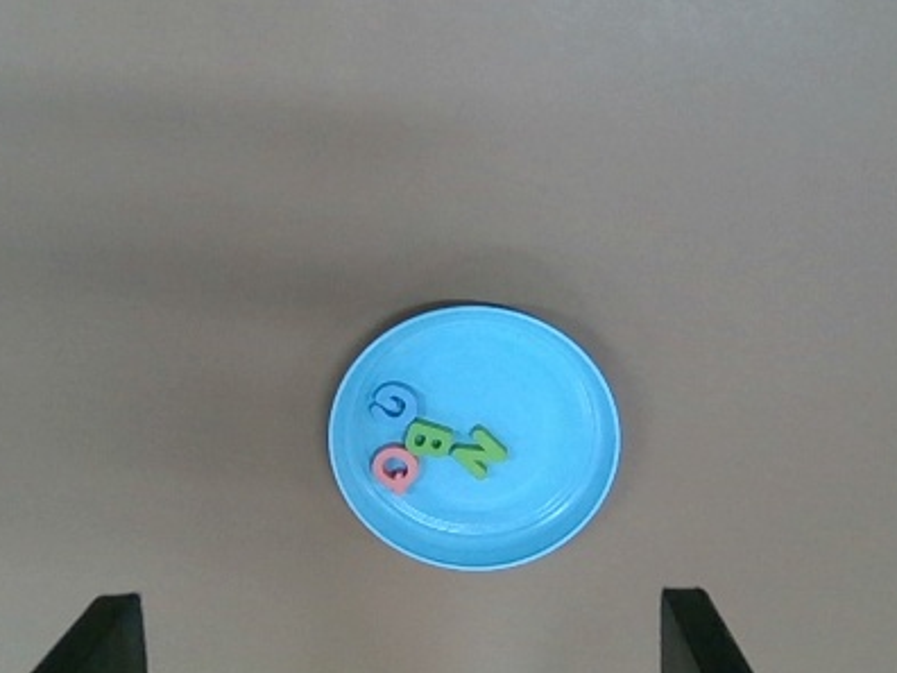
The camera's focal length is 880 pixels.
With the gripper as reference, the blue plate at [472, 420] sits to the right.
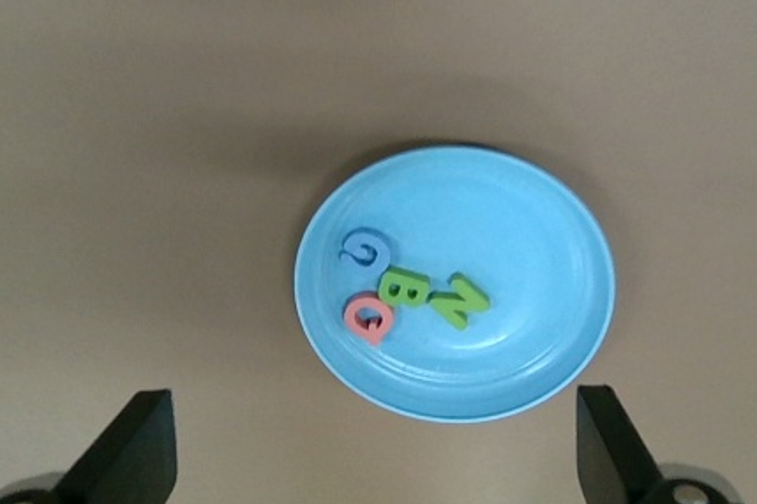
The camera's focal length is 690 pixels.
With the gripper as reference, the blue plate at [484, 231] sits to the right.
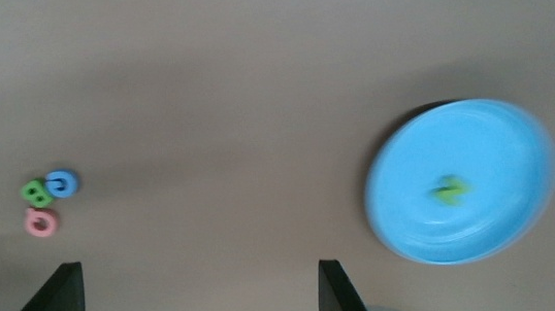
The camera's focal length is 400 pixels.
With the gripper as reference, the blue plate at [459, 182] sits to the right.
